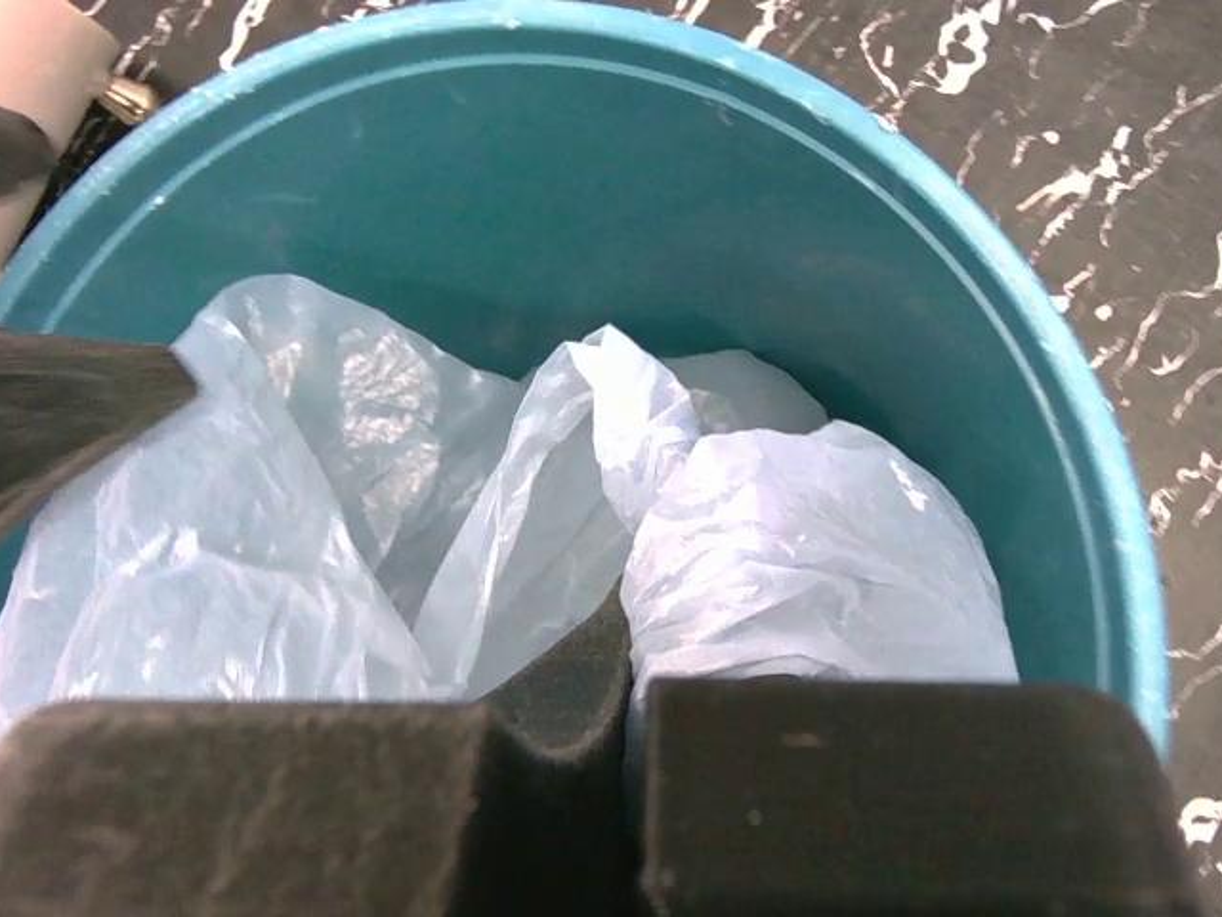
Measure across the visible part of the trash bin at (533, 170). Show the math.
Real size ~ 19.1 cm
Edges: (167, 109), (1126, 459)
Apparent size = sqrt((1126 - 167)**2 + (459 - 109)**2) = 1021 px
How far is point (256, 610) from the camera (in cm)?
14.7
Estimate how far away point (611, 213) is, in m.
0.206
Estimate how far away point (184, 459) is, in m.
0.158
